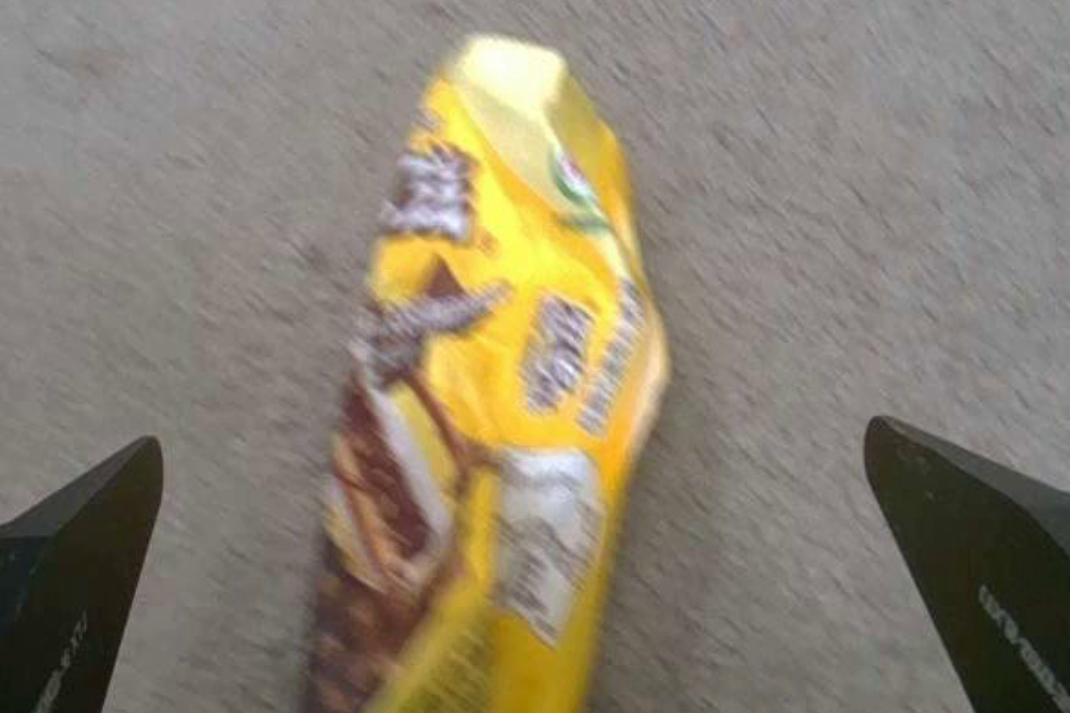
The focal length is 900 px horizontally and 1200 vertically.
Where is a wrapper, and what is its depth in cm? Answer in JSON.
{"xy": [477, 519], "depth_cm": 17.8}
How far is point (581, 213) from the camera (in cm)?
21.3
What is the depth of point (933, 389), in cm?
20.7
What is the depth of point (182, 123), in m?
0.268
